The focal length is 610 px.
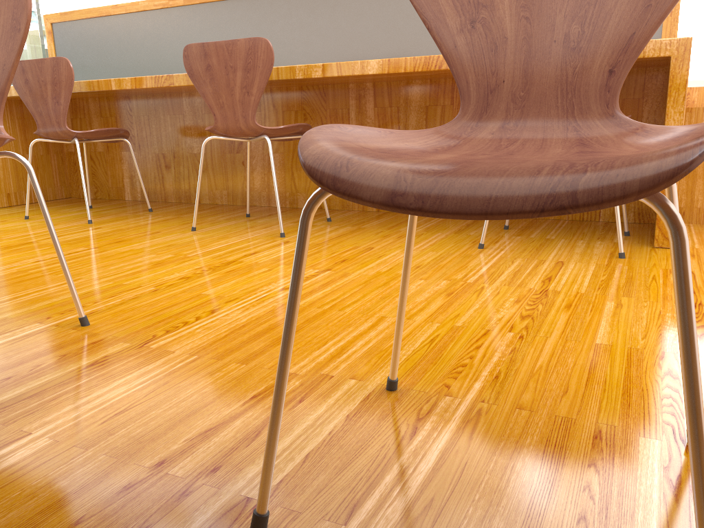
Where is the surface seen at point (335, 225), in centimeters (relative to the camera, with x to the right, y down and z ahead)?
(-6, -15, 242)

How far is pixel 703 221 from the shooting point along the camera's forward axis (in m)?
2.22

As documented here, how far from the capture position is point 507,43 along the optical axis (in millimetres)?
727

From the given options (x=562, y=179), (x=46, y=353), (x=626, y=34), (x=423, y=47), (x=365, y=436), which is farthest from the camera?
(x=423, y=47)

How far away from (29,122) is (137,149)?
0.61 meters

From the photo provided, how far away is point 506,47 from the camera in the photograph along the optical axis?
2.39 ft

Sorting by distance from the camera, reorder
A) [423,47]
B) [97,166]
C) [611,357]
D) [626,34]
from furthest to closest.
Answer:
[97,166], [423,47], [611,357], [626,34]

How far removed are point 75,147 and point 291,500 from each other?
333 cm

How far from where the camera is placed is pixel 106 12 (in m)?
3.22

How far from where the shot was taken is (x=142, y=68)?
10.5 feet

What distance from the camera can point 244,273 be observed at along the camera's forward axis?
1.68 metres

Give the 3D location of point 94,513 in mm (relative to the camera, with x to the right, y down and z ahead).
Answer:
(-277, 269, 657)

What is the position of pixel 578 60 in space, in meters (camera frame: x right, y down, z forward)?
(0.26, -0.23, 0.69)

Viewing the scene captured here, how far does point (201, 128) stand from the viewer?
307cm

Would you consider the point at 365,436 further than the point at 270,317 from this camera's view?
No

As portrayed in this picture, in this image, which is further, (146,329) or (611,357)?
(146,329)

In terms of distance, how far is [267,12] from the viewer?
2.81 meters

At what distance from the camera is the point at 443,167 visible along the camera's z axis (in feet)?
1.69

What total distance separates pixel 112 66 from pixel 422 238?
218 centimetres

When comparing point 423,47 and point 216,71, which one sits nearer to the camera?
point 216,71

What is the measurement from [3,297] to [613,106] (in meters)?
1.44

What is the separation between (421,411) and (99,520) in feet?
1.41

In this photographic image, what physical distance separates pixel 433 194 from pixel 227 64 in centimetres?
185
